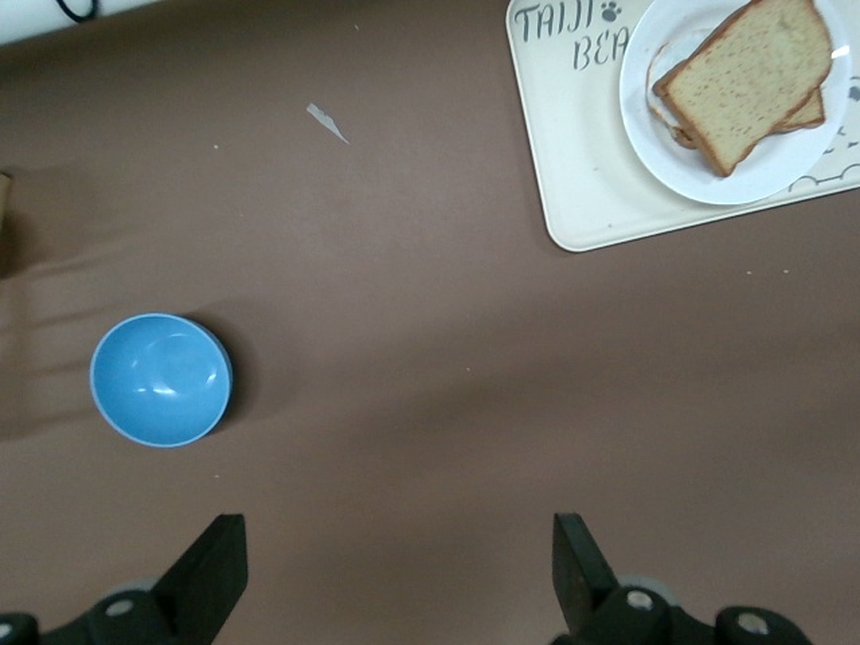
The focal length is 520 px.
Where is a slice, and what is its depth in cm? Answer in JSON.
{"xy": [762, 63], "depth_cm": 46.5}
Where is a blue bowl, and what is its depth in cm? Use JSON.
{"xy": [159, 370], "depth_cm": 53.9}
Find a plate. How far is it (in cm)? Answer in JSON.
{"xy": [781, 160], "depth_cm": 51.9}
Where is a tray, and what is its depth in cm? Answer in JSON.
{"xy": [601, 198], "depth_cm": 54.2}
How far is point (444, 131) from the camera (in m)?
0.529
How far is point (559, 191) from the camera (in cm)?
54.0
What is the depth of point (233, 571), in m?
0.142
